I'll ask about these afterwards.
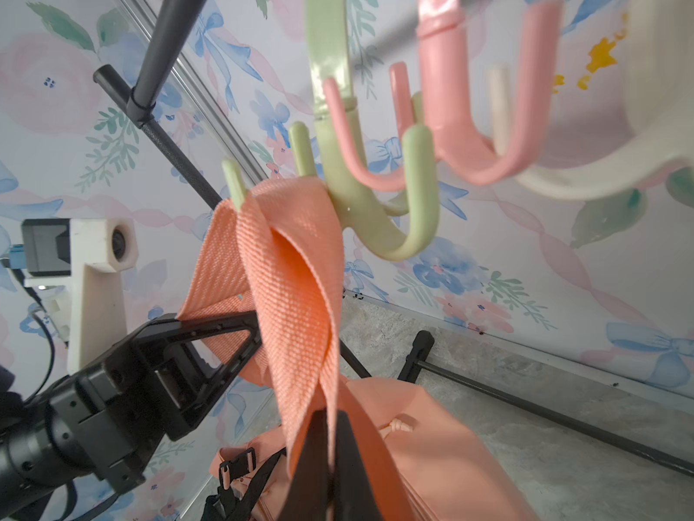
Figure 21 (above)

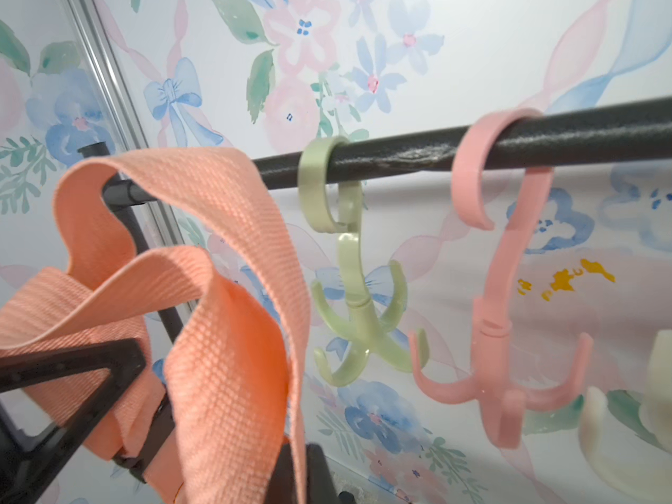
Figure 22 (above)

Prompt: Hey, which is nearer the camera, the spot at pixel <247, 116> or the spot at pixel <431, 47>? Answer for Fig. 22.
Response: spot at pixel <431, 47>

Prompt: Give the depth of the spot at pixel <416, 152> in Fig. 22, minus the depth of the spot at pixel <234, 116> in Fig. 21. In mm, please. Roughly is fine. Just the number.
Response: -473

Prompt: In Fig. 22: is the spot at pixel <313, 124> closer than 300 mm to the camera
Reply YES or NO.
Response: NO

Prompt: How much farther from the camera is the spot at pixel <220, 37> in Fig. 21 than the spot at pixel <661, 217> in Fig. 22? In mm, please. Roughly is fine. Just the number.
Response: 188

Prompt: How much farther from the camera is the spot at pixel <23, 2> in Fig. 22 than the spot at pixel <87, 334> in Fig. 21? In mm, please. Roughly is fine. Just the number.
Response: 326

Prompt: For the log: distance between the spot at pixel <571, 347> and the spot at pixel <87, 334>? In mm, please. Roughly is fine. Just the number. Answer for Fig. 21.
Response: 597

